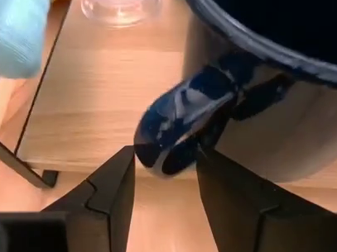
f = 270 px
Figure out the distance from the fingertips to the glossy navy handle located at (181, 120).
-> 21 mm
